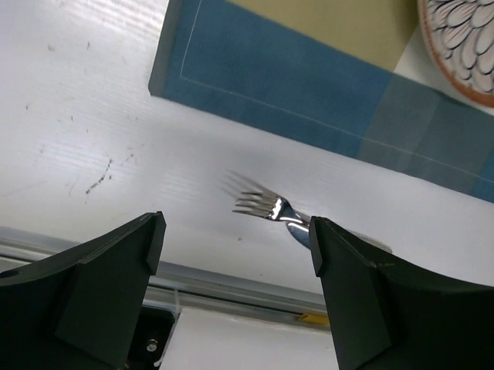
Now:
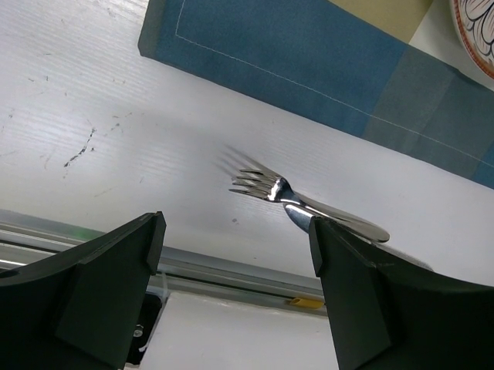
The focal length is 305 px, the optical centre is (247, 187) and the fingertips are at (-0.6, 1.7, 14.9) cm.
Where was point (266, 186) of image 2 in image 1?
[268, 206]
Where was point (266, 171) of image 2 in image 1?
[267, 192]
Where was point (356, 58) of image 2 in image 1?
[345, 87]
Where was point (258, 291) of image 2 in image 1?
[267, 307]
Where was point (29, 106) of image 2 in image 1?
[57, 143]
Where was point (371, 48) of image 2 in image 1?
[358, 77]
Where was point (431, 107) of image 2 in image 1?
[421, 128]
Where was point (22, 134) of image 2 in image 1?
[51, 166]
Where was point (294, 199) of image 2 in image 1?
[295, 217]
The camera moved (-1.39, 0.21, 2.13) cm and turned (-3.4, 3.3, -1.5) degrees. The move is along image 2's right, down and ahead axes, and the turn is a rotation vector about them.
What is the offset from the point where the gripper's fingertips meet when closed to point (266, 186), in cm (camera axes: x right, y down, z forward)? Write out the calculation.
Match in image 1: (268, 206)
Lens distortion: small
Corrected for the turn = (268, 206) rotated by (3.4, -3.3, 1.5) degrees = (250, 188)
Shift in x = 250 - 266 = -16 px
Pixels from centre = 250 - 247 = 3 px
Depth = (focal length * move right - pixels from centre * move ahead) / shift = (305 * (-1.39) - 3 * 2.13) / (-16) = (-423.95 - 6.39) / (-16) = -430.34 / (-16) = 26.9 cm
Right of the camera = (x - centre x) * depth / focal length = (266 - 247) * 26.9 / 305 = 1.7 cm
Down from the camera = (y - centre y) * depth / focal length = (186 - 187) * 26.9 / 305 = -0.1 cm
Offset = (right, down, depth) - fingertips = (1.7, -0.1, 26.9) - (-0.6, 1.7, 14.9) = (2.3, -1.8, 12.0) cm
Would closing now pinch that exact spot? no
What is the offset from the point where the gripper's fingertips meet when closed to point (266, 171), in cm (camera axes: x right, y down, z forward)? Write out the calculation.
Match in image 1: (267, 192)
Lens distortion: small
Corrected for the turn = (267, 192) rotated by (3.4, -3.3, 1.5) degrees = (250, 174)
Shift in x = 250 - 266 = -16 px
Pixels from centre = 250 - 247 = 3 px
Depth = (focal length * move right - pixels from centre * move ahead) / shift = (305 * (-1.39) - 3 * 2.13) / (-16) = (-423.95 - 6.39) / (-16) = -430.34 / (-16) = 26.9 cm
Right of the camera = (x - centre x) * depth / focal length = (266 - 247) * 26.9 / 305 = 1.7 cm
Down from the camera = (y - centre y) * depth / focal length = (171 - 187) * 26.9 / 305 = -1.4 cm
Offset = (right, down, depth) - fingertips = (1.7, -1.4, 26.9) - (-0.6, 1.7, 14.9) = (2.3, -3.1, 12.0) cm
Would closing now pinch that exact spot? no
